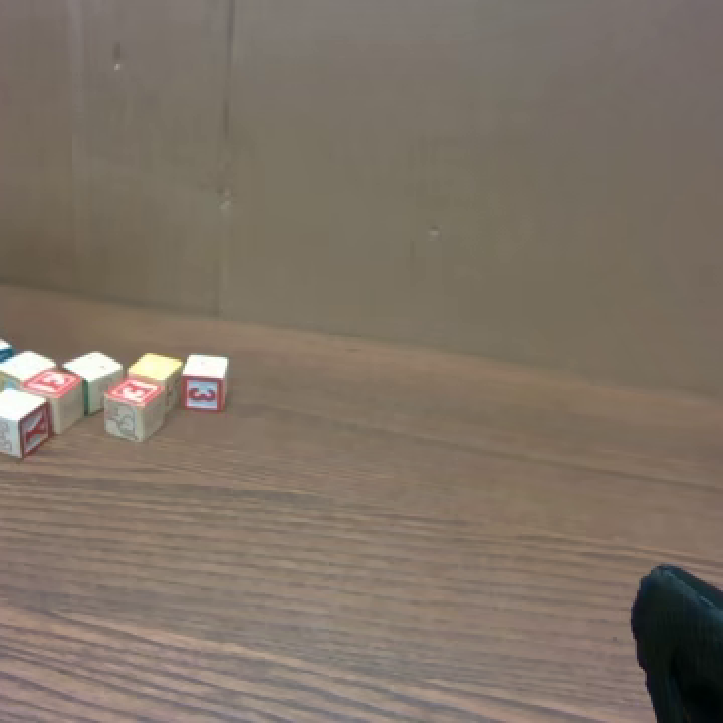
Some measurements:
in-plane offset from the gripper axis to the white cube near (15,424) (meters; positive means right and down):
(-0.190, 0.130)
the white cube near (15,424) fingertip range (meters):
0.354
